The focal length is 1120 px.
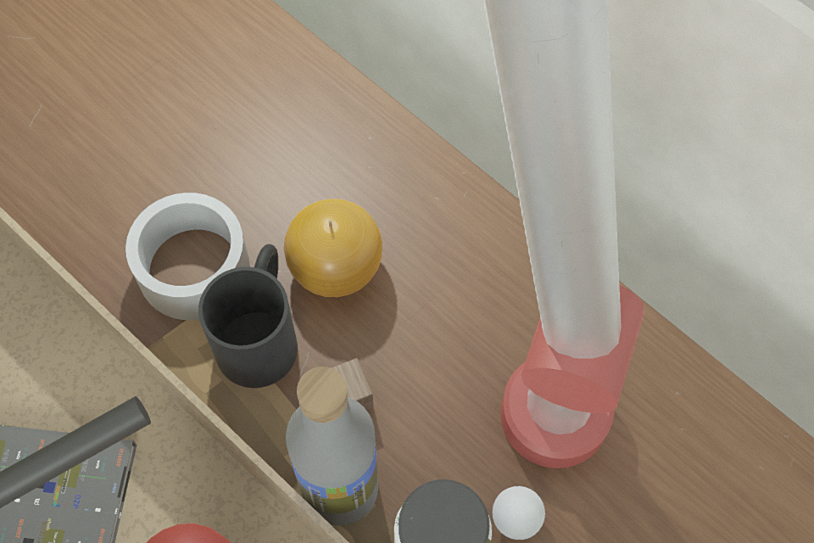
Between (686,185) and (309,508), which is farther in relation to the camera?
(686,185)

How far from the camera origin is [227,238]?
96.6cm

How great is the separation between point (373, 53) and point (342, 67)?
0.246 m

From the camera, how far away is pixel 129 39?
106.4cm

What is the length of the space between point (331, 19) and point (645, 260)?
464 mm

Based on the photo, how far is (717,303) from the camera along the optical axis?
1.114 meters

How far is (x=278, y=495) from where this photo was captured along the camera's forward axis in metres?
0.846

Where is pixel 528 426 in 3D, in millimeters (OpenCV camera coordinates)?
(94, 120, 869)

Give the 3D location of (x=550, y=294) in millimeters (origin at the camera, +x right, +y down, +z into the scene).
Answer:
(84, 14, 658)

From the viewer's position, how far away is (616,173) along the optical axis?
3.561ft

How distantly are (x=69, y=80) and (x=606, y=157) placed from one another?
65.6 centimetres

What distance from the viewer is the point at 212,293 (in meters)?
0.868

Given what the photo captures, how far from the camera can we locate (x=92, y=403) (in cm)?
90.7

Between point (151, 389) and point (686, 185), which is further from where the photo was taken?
point (686, 185)

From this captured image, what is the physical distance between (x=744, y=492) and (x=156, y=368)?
0.467 m

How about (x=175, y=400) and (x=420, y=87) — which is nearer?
(x=175, y=400)

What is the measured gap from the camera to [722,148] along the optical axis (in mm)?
934
